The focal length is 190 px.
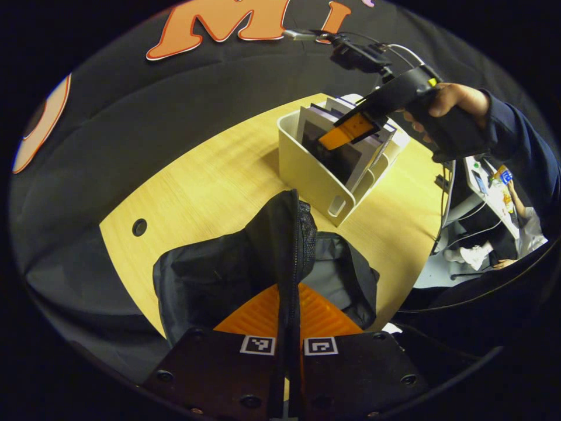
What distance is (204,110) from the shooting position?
0.437 metres

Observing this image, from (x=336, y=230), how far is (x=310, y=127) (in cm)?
27.3

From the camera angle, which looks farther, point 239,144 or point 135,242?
point 239,144

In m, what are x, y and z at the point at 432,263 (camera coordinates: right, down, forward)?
(1.355, 0.532, 1.206)

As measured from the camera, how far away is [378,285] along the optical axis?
36.9 cm

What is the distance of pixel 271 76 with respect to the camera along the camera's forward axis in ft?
1.517

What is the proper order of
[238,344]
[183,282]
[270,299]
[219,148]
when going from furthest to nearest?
[219,148] > [183,282] > [270,299] > [238,344]

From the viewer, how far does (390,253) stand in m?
0.408

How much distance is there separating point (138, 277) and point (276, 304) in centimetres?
48.4

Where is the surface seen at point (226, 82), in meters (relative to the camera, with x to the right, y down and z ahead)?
(-0.152, -0.401, 0.384)

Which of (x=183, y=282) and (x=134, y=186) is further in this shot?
(x=134, y=186)

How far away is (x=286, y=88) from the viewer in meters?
0.565

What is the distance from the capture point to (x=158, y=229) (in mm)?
430

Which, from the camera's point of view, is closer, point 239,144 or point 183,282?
point 183,282

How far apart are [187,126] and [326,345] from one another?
592 mm

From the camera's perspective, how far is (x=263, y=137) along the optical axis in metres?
0.581

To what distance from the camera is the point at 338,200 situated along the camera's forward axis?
0.362 metres

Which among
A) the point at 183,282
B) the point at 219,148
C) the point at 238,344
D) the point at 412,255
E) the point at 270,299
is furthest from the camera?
the point at 219,148

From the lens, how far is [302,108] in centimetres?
30.0

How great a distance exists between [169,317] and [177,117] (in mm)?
529

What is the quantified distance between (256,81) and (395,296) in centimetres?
79.2

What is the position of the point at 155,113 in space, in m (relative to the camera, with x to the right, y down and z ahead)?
(-0.306, -0.267, 0.319)

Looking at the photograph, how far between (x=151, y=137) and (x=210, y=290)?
448mm
